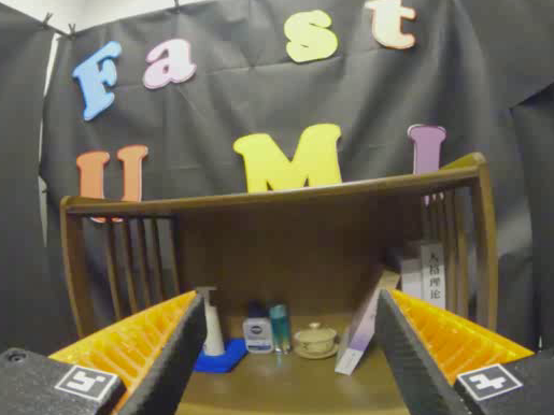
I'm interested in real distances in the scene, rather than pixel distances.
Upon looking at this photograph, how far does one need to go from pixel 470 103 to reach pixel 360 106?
1.291ft

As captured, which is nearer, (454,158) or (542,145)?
(542,145)

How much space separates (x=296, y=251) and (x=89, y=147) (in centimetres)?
96.1

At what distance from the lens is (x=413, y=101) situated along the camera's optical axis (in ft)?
3.362

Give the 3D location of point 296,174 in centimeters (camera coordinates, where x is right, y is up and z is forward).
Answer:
(6.0, 11.6, 107.0)

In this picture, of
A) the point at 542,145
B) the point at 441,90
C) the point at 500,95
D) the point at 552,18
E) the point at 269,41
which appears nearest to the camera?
the point at 552,18

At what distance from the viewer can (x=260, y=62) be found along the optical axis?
112.8cm

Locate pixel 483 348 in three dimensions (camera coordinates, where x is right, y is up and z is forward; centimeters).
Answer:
(7.1, -6.1, 9.6)

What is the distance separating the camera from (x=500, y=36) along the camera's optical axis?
0.809 metres

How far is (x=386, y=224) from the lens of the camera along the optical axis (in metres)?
0.676

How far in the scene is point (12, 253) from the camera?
38.50 inches

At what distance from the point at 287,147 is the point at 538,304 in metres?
1.000

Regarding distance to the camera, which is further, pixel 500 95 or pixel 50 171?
pixel 50 171

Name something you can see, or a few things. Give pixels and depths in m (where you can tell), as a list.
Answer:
- slatted wooden rail (126, 254): 0.590 m
- flat box (359, 330): 0.537 m
- bench (294, 395): 0.506 m
- saucer (313, 356): 0.634 m
- small white-and-blue container (257, 333): 0.701 m
- slim white bottle (212, 325)

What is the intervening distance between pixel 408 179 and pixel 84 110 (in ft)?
4.385

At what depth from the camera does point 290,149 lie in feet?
3.545

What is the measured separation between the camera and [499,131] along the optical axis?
0.926 metres

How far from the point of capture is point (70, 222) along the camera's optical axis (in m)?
0.461
